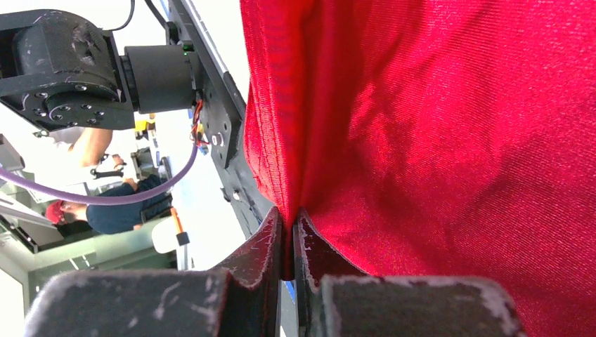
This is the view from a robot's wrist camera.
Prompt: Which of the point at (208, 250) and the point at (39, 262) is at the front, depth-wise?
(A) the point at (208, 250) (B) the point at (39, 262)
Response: (A) the point at (208, 250)

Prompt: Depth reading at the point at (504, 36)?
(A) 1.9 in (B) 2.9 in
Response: (B) 2.9 in

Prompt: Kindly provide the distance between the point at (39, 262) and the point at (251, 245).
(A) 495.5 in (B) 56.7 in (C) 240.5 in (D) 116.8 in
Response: (C) 240.5 in

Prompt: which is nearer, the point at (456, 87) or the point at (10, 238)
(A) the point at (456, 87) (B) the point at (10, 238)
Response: (A) the point at (456, 87)

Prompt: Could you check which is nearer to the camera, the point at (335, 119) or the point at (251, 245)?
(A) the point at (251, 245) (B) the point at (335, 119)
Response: (A) the point at (251, 245)

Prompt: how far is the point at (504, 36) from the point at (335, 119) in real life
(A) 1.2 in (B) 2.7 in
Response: (B) 2.7 in

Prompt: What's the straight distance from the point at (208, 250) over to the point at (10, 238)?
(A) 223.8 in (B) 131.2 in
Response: (A) 223.8 in

